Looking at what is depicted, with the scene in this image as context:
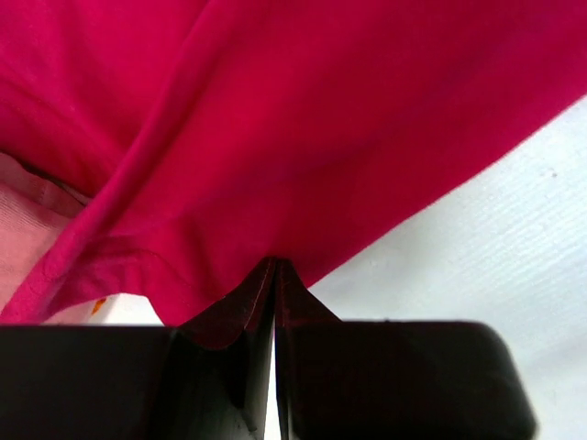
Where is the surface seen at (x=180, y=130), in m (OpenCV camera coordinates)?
(-0.036, -0.031, 0.116)

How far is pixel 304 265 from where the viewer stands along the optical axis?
143mm

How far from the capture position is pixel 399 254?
0.140m

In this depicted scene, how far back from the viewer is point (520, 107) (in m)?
0.107

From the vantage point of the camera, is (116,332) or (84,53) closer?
(116,332)

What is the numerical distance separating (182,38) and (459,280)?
0.430 feet

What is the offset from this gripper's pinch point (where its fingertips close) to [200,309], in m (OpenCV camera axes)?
(-0.033, 0.019, 0.006)

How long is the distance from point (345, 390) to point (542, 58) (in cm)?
11.5

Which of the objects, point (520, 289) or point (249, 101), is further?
point (520, 289)

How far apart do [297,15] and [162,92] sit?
4.5cm

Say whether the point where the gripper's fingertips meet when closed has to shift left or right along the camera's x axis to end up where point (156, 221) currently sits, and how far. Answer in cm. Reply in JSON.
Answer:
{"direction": "left", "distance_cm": 4.4}

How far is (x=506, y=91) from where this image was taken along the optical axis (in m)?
0.106

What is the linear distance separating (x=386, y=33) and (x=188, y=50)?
5.7 centimetres

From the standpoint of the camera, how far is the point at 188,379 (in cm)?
3.3

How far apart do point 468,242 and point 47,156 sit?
15.8 centimetres

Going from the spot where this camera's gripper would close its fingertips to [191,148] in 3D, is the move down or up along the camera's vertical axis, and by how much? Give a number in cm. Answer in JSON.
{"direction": "up", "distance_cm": 4.3}

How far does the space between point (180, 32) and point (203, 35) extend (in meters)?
0.010

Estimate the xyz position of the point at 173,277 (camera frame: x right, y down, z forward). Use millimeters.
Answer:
(-49, 21, 150)

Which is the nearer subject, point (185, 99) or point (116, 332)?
point (116, 332)

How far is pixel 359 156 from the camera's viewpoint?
0.121m

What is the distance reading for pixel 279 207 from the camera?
0.432ft

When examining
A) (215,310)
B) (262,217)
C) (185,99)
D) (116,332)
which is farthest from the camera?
(262,217)

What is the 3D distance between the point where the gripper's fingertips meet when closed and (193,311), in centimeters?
4.3

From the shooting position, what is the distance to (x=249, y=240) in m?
0.139

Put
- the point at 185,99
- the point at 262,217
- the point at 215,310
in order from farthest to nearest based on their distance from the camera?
1. the point at 262,217
2. the point at 185,99
3. the point at 215,310

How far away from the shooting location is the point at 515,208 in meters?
0.124

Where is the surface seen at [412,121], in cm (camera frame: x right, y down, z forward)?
(3.9, -3.3, 11.4)
